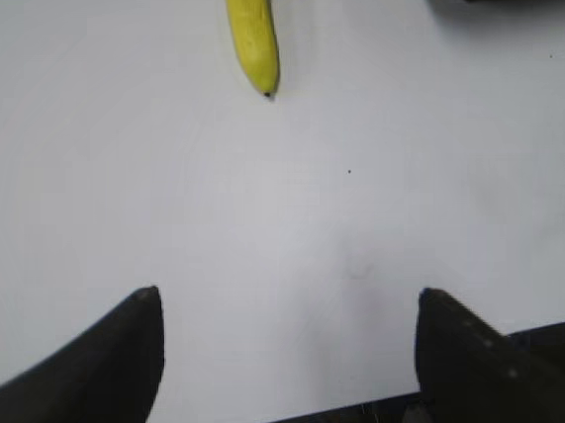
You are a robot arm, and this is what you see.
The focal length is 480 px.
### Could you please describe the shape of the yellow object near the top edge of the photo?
Long, narrow and slightly curved

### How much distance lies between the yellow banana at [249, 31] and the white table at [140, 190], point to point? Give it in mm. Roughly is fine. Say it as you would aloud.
one hundred forty-five millimetres

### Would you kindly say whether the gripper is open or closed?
The gripper is open, with its fingers spread well apart.

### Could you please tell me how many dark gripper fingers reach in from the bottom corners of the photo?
There are two dark gripper fingers.

